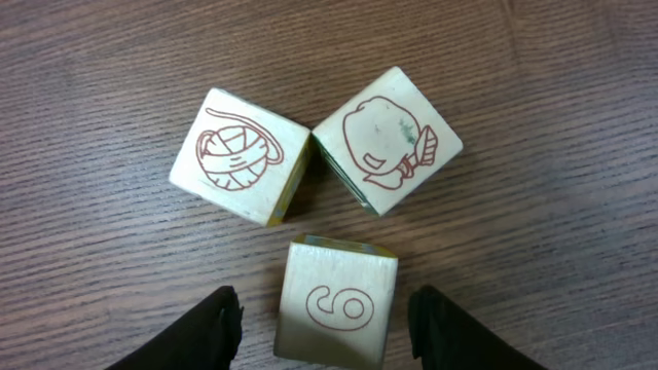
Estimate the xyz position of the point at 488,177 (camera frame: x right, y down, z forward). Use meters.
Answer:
(0.056, -0.003, 0.118)

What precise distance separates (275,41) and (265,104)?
0.02 metres

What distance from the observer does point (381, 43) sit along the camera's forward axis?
121mm

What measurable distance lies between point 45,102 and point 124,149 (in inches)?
1.38

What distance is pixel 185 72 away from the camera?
0.12m

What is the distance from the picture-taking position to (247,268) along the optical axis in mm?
117

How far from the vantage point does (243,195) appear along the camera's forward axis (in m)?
0.09

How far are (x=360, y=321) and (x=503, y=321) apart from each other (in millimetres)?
61

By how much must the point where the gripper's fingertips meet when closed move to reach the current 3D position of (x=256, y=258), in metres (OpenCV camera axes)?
(-0.025, -0.008, 0.022)

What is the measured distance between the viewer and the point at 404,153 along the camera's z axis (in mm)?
89

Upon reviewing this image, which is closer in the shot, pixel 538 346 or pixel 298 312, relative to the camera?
pixel 298 312

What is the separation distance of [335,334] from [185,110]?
0.301ft

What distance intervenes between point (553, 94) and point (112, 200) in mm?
163

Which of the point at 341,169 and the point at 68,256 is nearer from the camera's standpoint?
the point at 341,169

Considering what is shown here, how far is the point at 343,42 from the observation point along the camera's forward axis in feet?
0.40

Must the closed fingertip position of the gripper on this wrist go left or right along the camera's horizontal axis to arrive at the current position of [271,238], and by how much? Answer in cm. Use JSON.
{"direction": "left", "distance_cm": 1.9}

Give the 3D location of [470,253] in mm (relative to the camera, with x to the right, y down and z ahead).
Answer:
(49, 24, 116)

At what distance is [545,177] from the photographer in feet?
0.39

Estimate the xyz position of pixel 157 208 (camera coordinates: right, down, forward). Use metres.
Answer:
(-0.061, 0.008, 0.118)

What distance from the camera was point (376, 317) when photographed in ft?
0.28

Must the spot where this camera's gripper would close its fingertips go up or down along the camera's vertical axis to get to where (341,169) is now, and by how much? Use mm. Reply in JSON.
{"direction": "up", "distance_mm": 38}

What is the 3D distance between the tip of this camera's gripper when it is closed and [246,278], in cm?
3.5

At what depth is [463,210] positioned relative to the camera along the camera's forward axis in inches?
4.61

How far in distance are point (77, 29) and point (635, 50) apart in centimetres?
20.5
